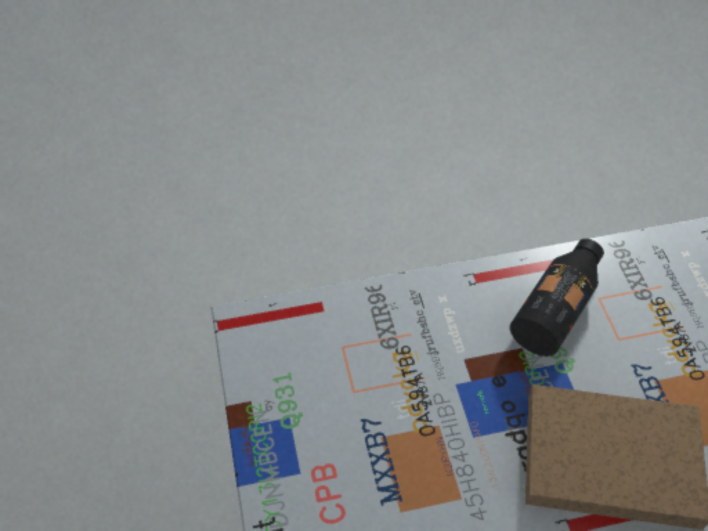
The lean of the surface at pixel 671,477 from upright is 90°.
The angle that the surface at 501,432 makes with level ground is 0°.
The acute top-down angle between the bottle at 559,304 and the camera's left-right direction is 56°.
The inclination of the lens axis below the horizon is 53°.
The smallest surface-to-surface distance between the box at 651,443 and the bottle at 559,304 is 1.5 inches.
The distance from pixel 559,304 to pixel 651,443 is 6.0 inches.
